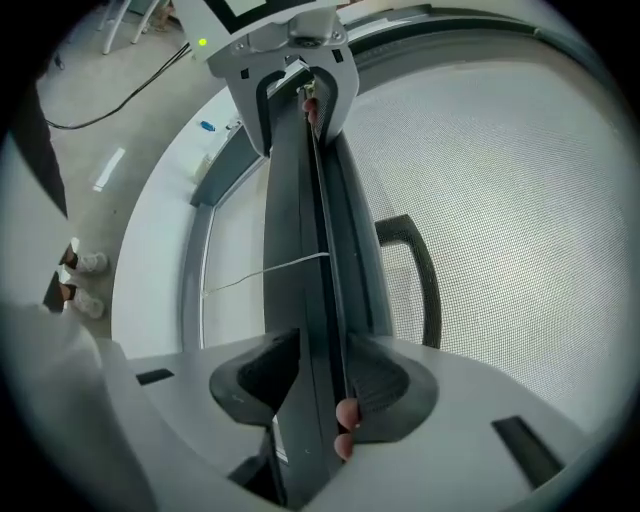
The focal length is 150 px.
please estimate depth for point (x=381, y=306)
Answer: 9.4 cm
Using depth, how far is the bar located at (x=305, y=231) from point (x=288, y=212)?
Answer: 3.2 cm
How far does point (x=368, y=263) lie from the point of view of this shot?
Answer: 10.3 cm
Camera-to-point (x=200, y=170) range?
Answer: 54.4 cm
